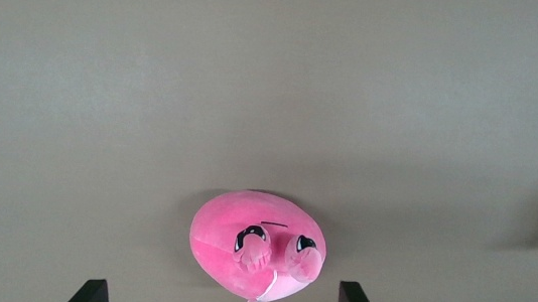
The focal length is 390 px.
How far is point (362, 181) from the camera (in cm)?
63.0
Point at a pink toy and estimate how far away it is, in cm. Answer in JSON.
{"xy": [259, 246], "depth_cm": 43.6}
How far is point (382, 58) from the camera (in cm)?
61.4
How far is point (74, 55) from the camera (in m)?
0.587
